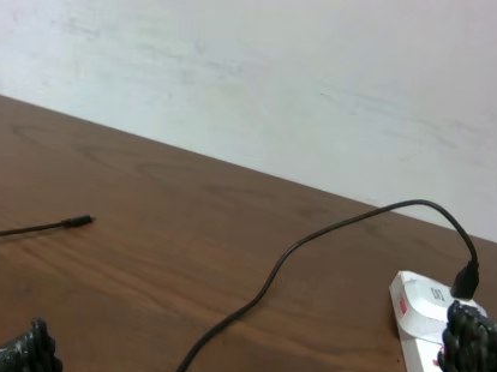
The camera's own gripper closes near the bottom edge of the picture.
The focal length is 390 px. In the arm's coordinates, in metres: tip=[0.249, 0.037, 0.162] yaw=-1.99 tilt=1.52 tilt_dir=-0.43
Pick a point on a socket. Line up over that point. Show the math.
Socket: pixel (424, 359)
Going straight down, the gripper lands: below the picture
Offset right in the picture: about 0.181 m
Offset up in the picture: about 0.154 m
Picture right, in the arm's axes = (cos(yaw), sin(yaw)) = (cos(-1.99), sin(-1.99)) = (-0.407, -0.913)
Picture up, in the arm's axes = (-sin(yaw), cos(yaw)) = (0.913, -0.407)
Move = offset right * picture right + offset up * picture up = 0.181 * (-0.407, -0.913) + 0.154 * (0.913, -0.407) = (0.067, -0.228) m
New position = tip + move = (0.249, 0.037) + (0.067, -0.228) = (0.316, -0.191) m
Distance to move = sqrt(0.067^2 + (-0.228)^2) = 0.238 m
Lined up before moving (within 0.02 m)? 0.238 >= 0.02, so no
